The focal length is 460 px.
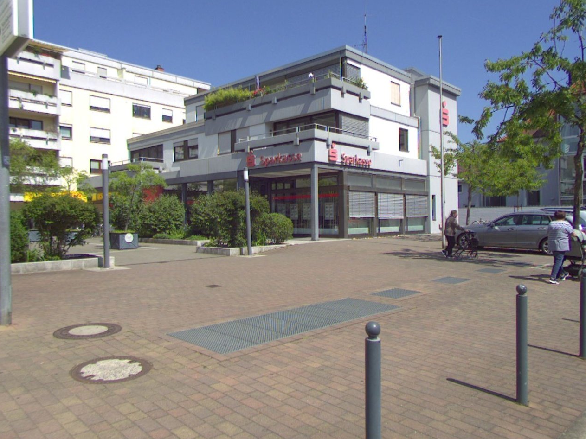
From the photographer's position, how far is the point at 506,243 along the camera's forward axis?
1731 cm

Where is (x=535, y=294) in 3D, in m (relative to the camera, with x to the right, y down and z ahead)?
(4.34, 1.30, 8.75)

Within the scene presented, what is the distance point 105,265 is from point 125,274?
200cm

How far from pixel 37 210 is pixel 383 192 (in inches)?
704

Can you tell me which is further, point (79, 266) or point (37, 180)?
point (37, 180)

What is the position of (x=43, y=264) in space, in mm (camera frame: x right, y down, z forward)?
(-6446, 1122, 11411)

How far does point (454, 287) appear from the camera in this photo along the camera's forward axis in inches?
368

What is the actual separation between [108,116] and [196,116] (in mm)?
11575

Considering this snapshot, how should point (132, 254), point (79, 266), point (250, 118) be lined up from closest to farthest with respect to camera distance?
point (79, 266), point (132, 254), point (250, 118)

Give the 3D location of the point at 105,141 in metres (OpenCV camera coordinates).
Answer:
(-16.61, -6.63, 39.33)

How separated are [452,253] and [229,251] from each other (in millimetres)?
7407

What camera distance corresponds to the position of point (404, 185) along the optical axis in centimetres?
2697

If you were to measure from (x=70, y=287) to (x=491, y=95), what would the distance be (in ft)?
39.1

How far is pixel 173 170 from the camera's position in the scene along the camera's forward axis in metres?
31.3

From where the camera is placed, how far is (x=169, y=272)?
10.9 metres

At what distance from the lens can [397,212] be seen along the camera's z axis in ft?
86.1

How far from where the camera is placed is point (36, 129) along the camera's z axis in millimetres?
37872

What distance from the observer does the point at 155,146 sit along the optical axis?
3341 centimetres

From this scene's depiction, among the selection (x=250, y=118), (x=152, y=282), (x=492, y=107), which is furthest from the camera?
(x=250, y=118)

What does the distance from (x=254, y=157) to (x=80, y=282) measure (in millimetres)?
14934

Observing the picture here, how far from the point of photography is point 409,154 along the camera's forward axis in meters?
28.6

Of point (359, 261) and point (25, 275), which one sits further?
point (359, 261)

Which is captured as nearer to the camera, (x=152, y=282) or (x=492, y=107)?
(x=152, y=282)
